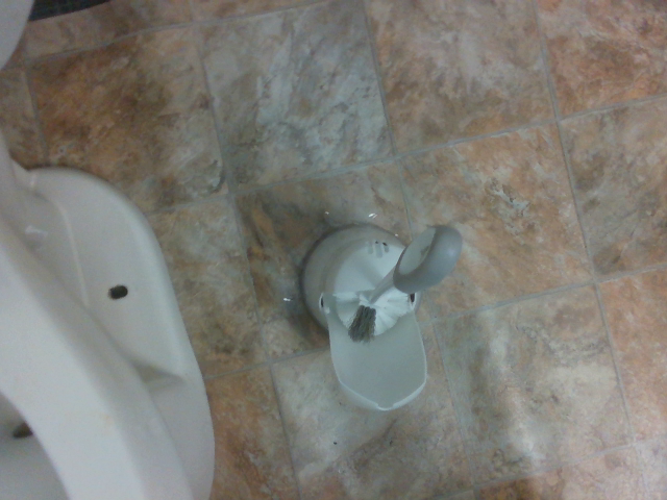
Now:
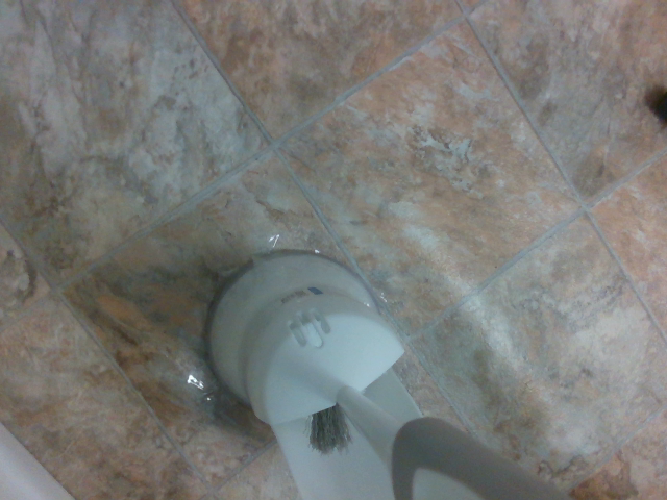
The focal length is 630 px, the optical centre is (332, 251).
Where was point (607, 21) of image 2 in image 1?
[658, 158]
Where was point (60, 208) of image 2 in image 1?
[255, 147]
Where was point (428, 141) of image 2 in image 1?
[499, 192]
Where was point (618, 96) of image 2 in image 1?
[648, 213]
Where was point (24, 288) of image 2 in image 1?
[214, 185]
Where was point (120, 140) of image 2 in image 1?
[305, 119]
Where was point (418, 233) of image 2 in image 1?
[469, 250]
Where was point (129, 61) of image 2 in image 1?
[331, 75]
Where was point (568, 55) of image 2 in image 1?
[620, 172]
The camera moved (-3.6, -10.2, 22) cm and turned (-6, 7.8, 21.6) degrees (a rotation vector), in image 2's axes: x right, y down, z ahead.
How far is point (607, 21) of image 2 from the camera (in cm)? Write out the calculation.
Same point in image 1: (658, 158)
Lens distortion: small
Corrected for the turn = (658, 158) rotated by (6, -7.8, -21.6) degrees = (499, 1)
Shift in x = 499 − 607 = -108 px
Pixels from centre = 499 − 332 = 167 px
Depth = (focal length × move right − pixels from centre × move ahead) ÷ shift = (630 × (-3.6) − 167 × 22) ÷ (-108) = (-2268 − 3674) ÷ (-108) = -5942 ÷ (-108) = 55.0 cm
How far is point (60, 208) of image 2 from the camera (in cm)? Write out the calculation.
Same point in image 1: (255, 147)
Lens distortion: small
Corrected for the turn = (255, 147) rotated by (6, -7.8, -21.6) degrees = (118, 129)
Shift in y = 129 − 208 = -79 px
Pixels from centre = 129 − 251 = -122 px
Depth = (focal length × move down − pixels from centre × move ahead) ÷ shift = (630 × (-10.2) − (-122) × 22) ÷ (-79) = (-6426 − (-2684)) ÷ (-79) = -3742 ÷ (-79) = 47.4 cm
